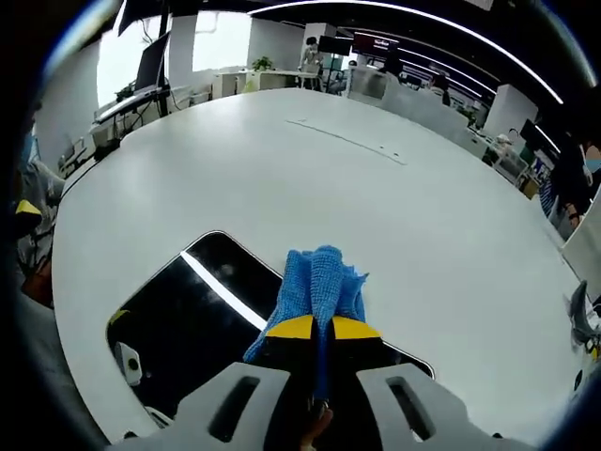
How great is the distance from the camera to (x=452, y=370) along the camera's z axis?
0.332ft

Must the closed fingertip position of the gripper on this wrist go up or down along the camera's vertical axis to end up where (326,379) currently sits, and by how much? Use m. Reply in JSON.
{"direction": "down", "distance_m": 0.025}

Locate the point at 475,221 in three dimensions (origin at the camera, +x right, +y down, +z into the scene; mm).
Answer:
(281, -13, 257)

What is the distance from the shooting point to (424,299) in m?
0.15

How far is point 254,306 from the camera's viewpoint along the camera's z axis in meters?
0.13

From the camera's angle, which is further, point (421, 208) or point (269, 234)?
point (421, 208)

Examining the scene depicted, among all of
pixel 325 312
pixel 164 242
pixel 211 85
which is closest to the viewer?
pixel 325 312

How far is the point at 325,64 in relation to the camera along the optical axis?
111.45 inches

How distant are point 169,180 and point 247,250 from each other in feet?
0.58

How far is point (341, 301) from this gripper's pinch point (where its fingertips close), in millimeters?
19

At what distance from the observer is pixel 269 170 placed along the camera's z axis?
25.5 centimetres

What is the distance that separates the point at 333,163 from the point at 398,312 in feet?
0.76

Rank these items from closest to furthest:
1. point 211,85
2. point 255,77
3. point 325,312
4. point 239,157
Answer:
1. point 325,312
2. point 239,157
3. point 255,77
4. point 211,85

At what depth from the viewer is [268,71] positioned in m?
2.76

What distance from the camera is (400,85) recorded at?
2.295 feet

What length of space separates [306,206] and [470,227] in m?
0.26

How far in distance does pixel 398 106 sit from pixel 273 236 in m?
0.96

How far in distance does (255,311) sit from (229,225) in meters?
0.09

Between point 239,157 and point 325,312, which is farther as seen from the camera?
point 239,157

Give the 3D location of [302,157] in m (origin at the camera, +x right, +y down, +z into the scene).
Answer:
(-0.015, -0.111, 0.293)

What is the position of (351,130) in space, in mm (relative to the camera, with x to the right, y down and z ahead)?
(96, -242, 436)

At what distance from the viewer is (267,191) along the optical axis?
22.3 centimetres

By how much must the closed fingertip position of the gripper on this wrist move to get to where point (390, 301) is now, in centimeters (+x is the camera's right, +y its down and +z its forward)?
(5.3, 0.4, 1.9)

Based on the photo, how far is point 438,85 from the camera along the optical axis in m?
1.22

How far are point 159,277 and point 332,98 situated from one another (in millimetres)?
964

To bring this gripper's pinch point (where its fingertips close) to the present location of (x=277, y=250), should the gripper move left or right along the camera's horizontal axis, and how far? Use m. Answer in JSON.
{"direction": "left", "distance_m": 0.041}

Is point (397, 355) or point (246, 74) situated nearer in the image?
point (397, 355)
